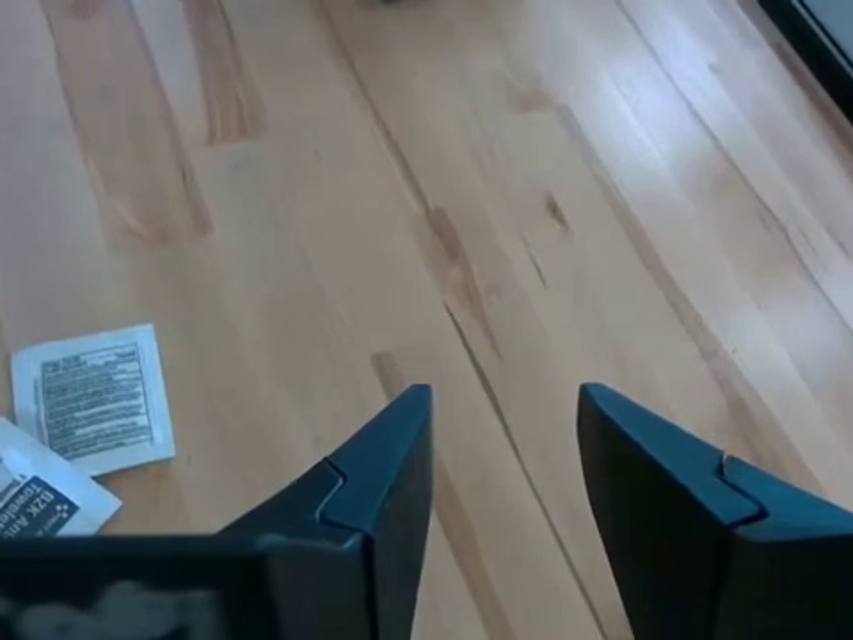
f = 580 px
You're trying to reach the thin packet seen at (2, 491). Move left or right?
The answer is left.
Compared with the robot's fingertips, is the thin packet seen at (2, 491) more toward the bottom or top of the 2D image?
The thin packet seen at (2, 491) is closer to the bottom edge than the robot's fingertips.
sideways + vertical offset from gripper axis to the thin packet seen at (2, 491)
Shift 17.3 cm left and 7.3 cm down.
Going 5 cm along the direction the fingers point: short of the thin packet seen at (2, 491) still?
yes
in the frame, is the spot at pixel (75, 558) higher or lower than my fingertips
The spot at pixel (75, 558) is lower in the frame.
